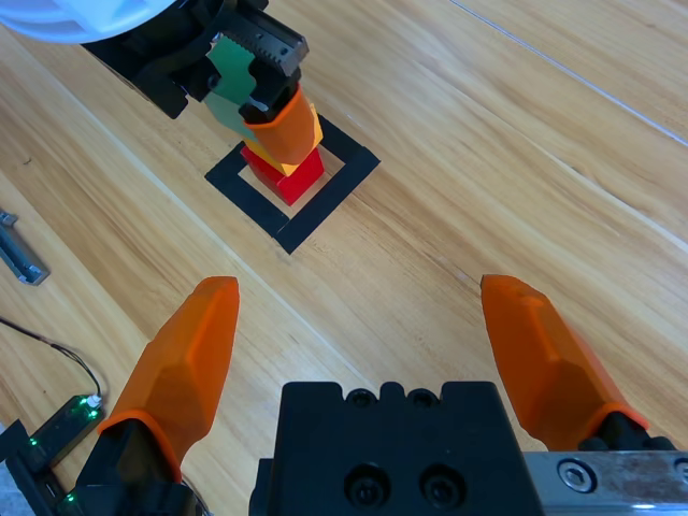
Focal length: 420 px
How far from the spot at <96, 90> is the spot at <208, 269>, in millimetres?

211 millimetres.

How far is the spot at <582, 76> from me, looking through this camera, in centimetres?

33.0 centimetres.

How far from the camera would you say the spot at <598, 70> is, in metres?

0.330 metres.

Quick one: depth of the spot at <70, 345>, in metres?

0.323 metres.

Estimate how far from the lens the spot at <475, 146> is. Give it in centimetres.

32.6 centimetres.

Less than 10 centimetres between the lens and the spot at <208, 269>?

No.

